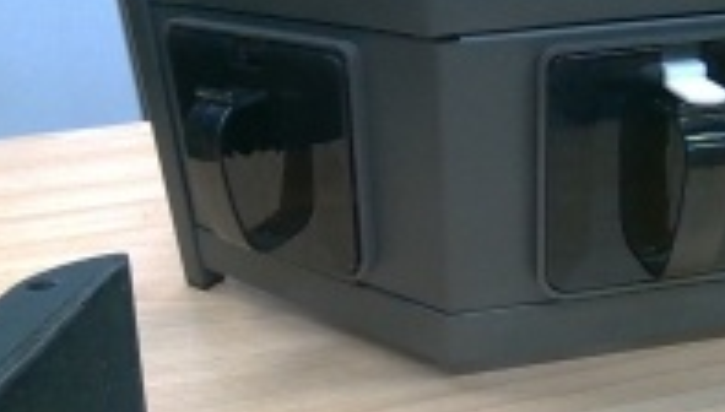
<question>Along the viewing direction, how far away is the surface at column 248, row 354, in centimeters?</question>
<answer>27.1 cm</answer>
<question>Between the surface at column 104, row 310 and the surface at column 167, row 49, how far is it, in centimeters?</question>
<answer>17.8 cm</answer>
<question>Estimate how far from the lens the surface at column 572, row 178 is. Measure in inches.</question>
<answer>8.1 in</answer>
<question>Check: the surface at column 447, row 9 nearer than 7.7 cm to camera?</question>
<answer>no</answer>
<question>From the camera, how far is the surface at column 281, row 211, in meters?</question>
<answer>0.237 m</answer>
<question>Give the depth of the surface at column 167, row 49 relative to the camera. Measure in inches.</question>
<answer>9.9 in</answer>
